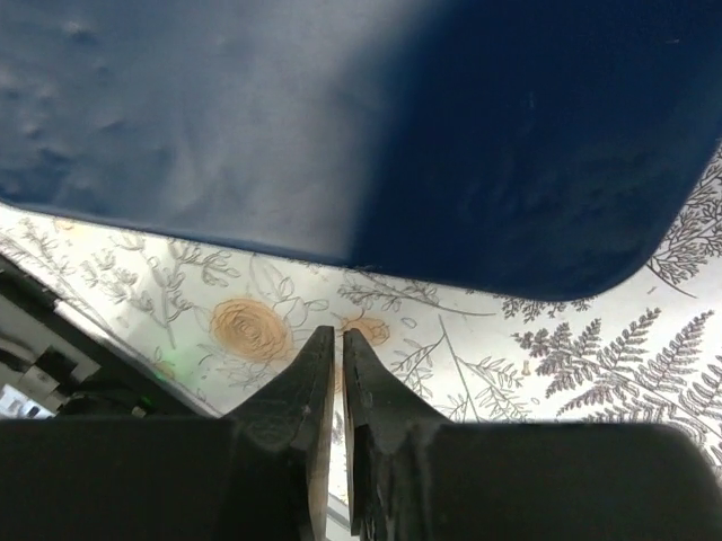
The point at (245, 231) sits 12 cm from the camera.
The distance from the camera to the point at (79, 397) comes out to 25 cm.
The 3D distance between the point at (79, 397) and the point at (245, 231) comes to 19 cm.
